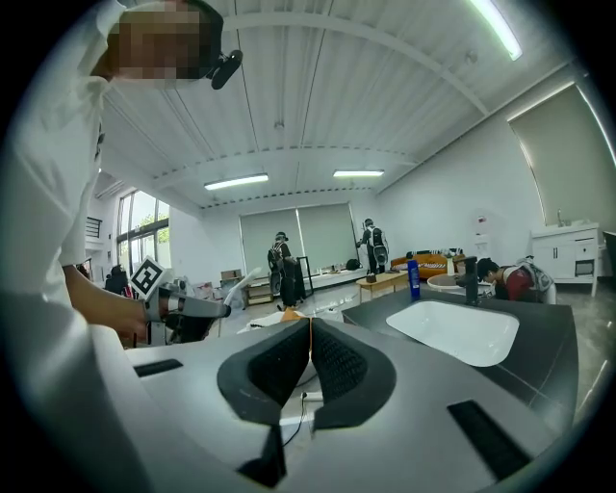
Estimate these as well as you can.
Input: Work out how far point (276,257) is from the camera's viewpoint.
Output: Roughly 2847 mm from the viewpoint.
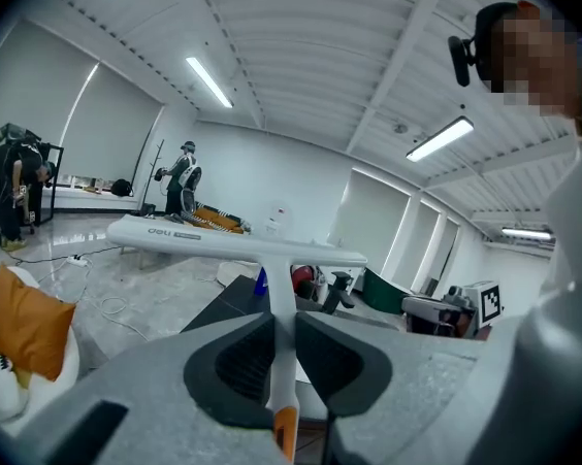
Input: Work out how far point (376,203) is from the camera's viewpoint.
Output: Roughly 3228 mm from the viewpoint.
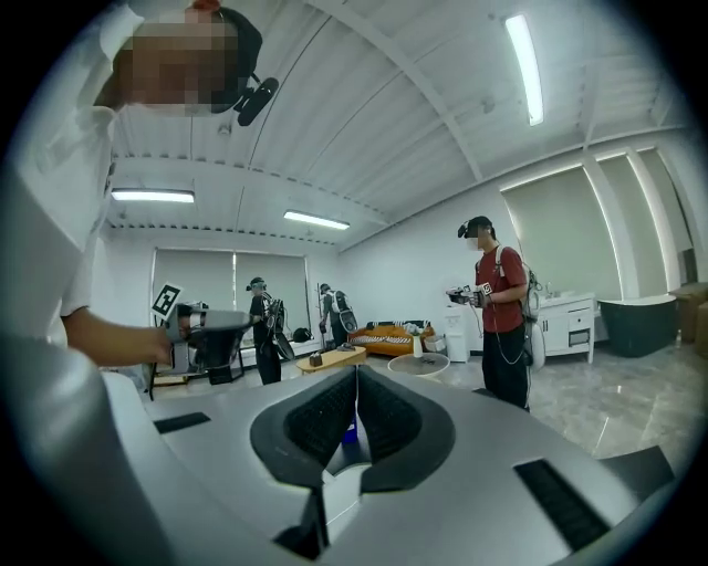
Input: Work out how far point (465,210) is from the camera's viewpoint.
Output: Roughly 2381 mm from the viewpoint.
